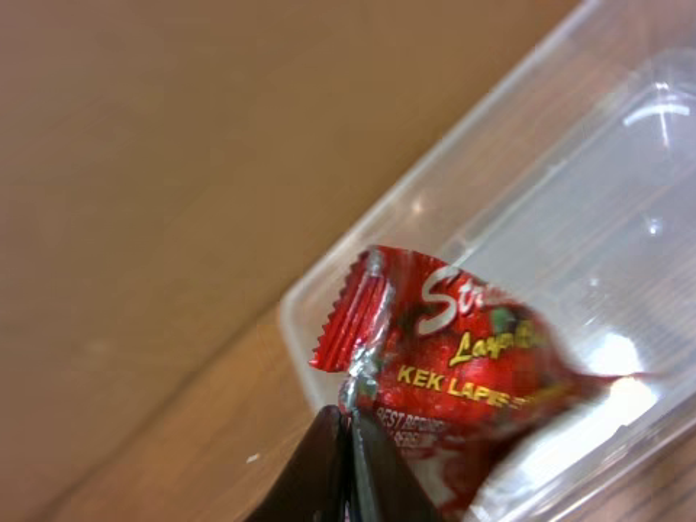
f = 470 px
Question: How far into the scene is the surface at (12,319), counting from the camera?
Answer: 36 cm.

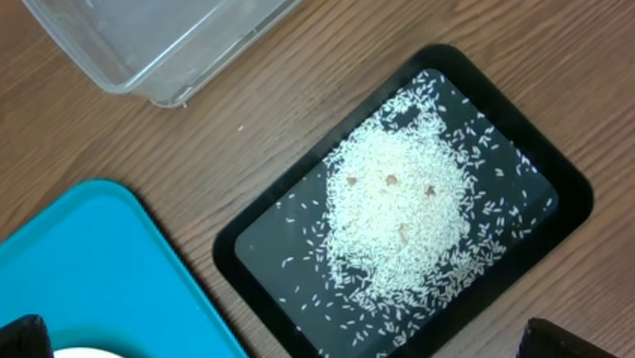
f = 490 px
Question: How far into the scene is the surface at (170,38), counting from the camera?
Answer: 46 cm.

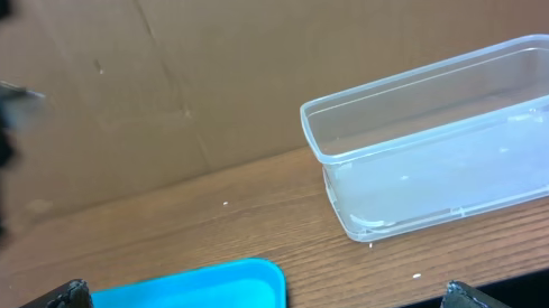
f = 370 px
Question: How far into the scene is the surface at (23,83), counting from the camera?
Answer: 58 cm.

